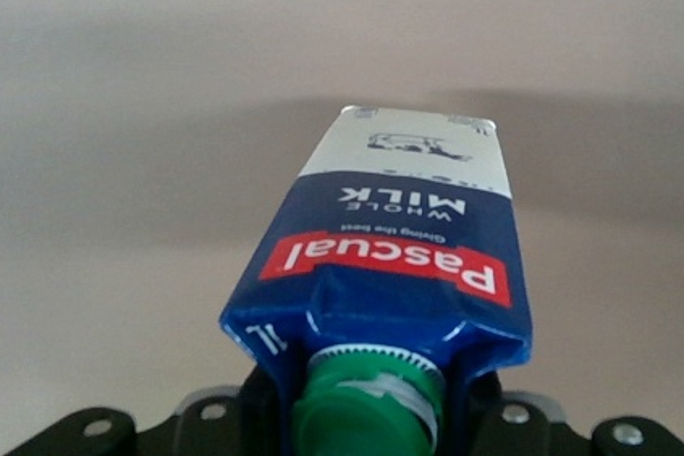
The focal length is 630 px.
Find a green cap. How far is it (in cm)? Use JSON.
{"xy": [363, 448], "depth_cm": 11.9}
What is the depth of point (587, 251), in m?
0.42
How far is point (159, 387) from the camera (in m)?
0.48
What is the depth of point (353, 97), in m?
0.39
